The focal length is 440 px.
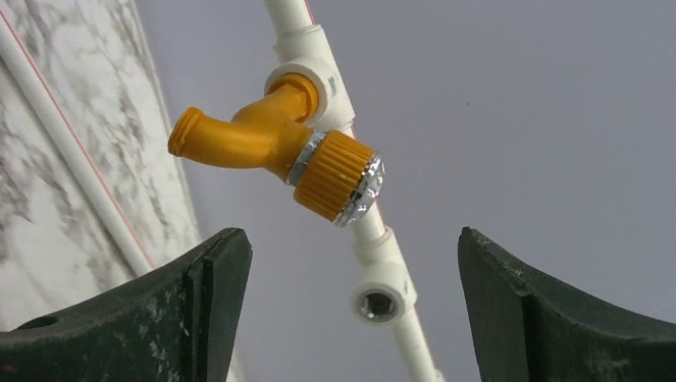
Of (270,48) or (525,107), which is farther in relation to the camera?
(270,48)

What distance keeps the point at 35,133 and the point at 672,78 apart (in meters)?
0.806

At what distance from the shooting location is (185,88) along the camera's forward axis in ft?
2.555

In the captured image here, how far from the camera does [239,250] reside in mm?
143

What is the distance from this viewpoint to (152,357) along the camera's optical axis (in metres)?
0.085

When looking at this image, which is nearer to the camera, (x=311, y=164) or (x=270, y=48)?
(x=311, y=164)

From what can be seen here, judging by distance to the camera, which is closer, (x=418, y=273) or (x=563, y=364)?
(x=563, y=364)

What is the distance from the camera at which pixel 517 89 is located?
61.9 cm

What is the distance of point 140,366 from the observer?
0.269ft

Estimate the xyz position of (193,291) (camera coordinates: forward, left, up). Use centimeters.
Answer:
(10.3, 3.3, -2.3)

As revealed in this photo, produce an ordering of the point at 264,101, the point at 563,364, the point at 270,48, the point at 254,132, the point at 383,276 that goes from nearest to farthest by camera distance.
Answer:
the point at 563,364 < the point at 254,132 < the point at 264,101 < the point at 383,276 < the point at 270,48

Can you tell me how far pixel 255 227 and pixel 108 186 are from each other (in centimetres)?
24.0

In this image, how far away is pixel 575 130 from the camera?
60.4 centimetres

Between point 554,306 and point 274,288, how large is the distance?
72.7 cm

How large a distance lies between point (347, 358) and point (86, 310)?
0.718 meters

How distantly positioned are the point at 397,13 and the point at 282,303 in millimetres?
509

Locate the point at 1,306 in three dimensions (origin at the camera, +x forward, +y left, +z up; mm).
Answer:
(451, 324, -111)

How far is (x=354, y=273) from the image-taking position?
73.4 cm

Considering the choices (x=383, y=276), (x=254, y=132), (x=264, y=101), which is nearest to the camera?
(x=254, y=132)

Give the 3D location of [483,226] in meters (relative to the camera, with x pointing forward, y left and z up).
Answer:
(0.662, -0.222, -0.054)

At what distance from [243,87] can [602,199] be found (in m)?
0.586

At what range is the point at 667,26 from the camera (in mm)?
551

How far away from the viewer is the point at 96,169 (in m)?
0.567
